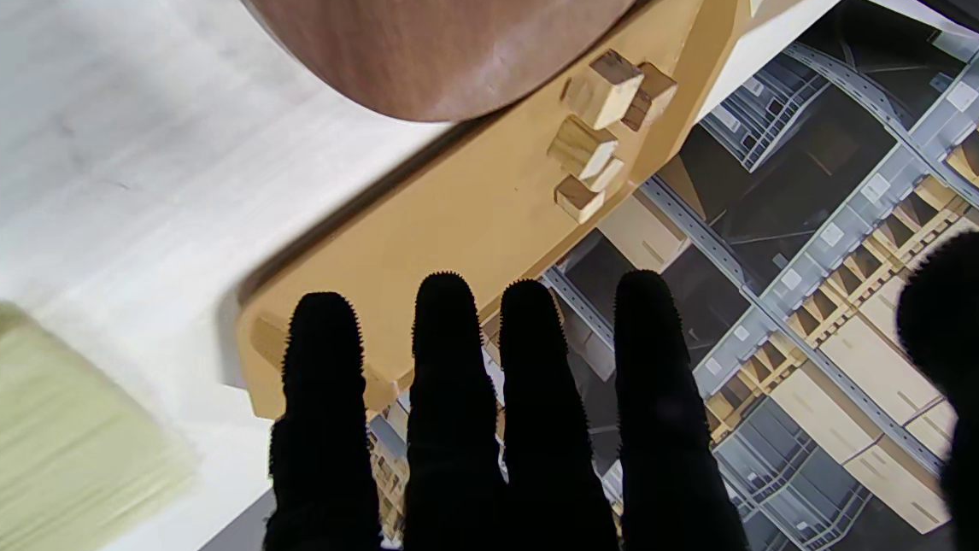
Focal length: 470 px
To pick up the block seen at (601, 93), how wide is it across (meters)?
0.036
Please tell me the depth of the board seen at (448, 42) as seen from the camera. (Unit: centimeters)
15.2
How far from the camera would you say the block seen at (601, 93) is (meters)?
0.232
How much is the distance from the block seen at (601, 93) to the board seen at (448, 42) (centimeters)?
10.9
